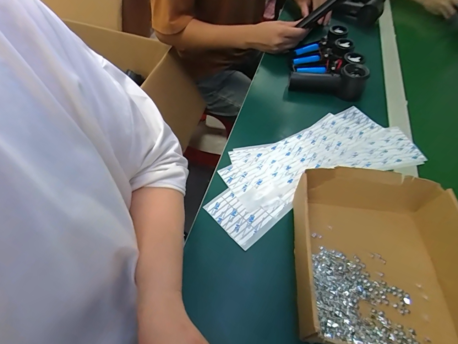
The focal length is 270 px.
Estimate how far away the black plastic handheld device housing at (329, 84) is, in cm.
59.9
